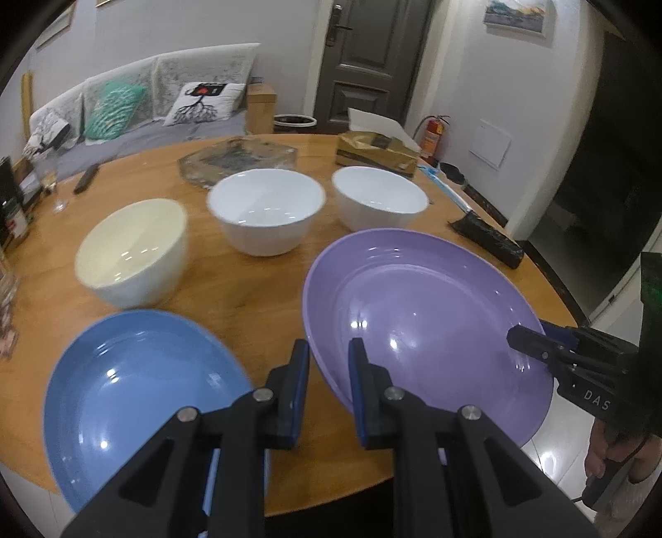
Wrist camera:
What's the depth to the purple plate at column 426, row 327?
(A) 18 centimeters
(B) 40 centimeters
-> A
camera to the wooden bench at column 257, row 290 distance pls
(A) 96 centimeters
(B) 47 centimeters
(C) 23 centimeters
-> C
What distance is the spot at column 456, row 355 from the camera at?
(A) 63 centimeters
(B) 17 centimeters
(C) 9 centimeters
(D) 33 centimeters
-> B
